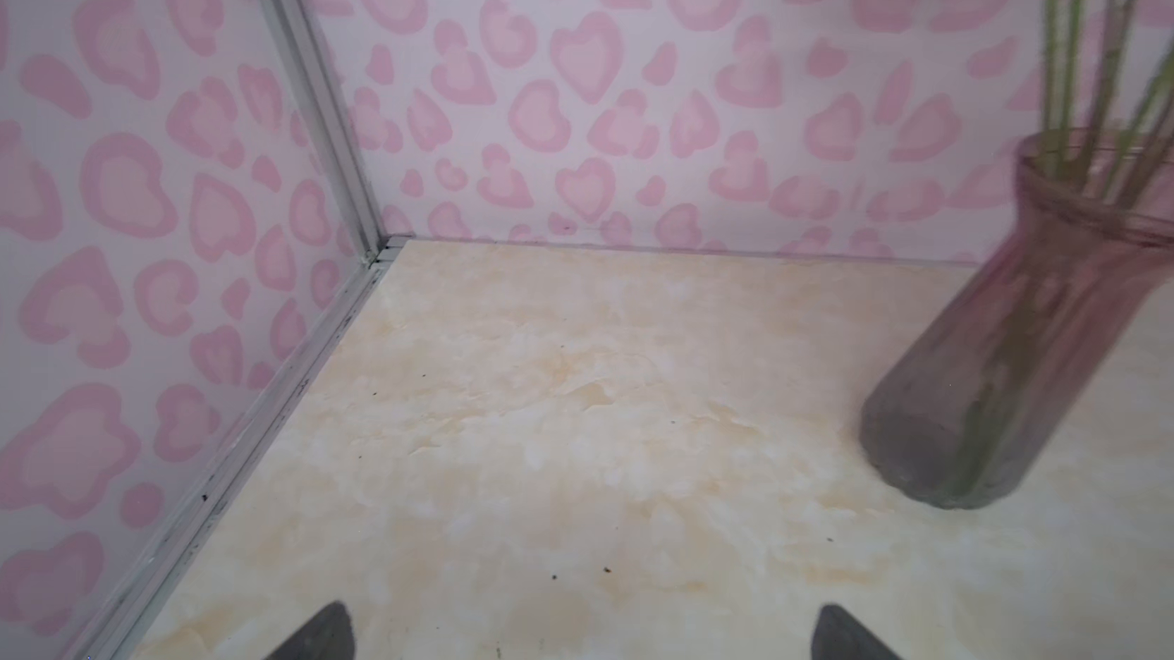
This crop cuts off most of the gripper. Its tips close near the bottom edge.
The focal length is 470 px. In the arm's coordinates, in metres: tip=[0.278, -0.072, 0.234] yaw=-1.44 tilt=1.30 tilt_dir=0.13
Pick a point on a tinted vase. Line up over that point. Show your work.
Tinted vase: pixel (1047, 348)
Spot straight below the gripper: below the image
Gap right in the image ≈ 0.255 m
Gap up in the image ≈ 0.154 m
Image right, in the arm's axes = (cos(yaw), sin(yaw)) = (cos(-1.44), sin(-1.44)) = (0.130, -0.991)
Image up, in the arm's axes = (-sin(yaw), cos(yaw)) = (0.991, 0.130)
Move = gap right × image right + gap up × image up = 0.255 × (0.130, -0.991) + 0.154 × (0.991, 0.130) = (0.186, -0.233) m
Target = tip + move = (0.278, -0.072) + (0.186, -0.233) = (0.464, -0.305) m
Distance to move = √(0.186² + (-0.233)²) = 0.298 m
Lined up before moving (within 0.02 m)? 0.298 ≥ 0.02, so no
